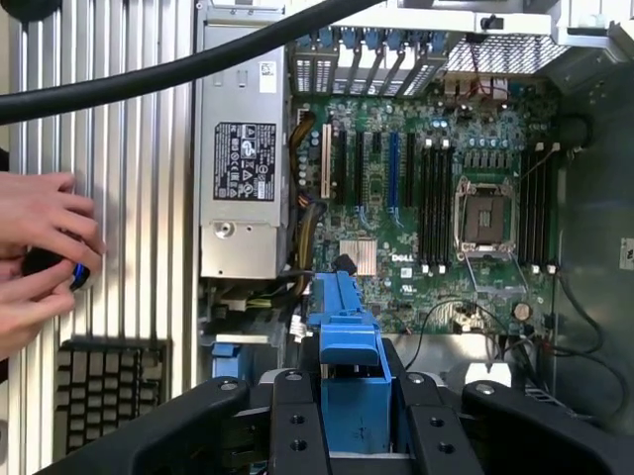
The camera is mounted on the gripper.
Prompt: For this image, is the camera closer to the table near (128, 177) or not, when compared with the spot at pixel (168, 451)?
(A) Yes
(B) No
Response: (B)

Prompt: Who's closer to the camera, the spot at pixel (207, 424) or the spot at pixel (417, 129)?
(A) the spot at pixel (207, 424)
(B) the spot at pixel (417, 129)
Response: (A)

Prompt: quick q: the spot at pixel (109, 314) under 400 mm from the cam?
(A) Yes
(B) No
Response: (B)

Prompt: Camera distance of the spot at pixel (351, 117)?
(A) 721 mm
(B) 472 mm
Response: (B)

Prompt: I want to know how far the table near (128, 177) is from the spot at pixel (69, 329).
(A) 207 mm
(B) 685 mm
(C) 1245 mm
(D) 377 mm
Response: (A)

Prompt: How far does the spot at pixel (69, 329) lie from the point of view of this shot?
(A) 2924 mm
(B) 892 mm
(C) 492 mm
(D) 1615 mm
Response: (C)

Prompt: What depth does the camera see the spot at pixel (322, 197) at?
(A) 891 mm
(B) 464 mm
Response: (B)

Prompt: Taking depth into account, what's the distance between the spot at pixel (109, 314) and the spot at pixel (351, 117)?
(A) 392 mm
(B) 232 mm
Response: (A)

